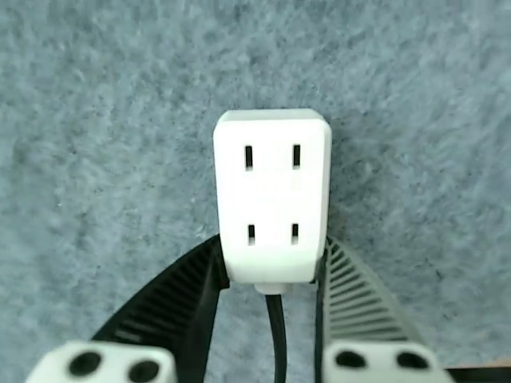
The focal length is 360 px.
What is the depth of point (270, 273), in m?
0.12
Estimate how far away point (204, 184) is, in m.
0.14
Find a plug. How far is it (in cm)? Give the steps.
Location: (272, 152)
Edge pixels: (217, 201), (327, 201)
Size in pixels = 327 − 217 = 110 px
Real size ≈ 3.2 cm
Depth = focal length × real size / size in pixels = 360 × 3.2 / 110 = 10.5 cm
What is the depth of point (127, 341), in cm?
8.2
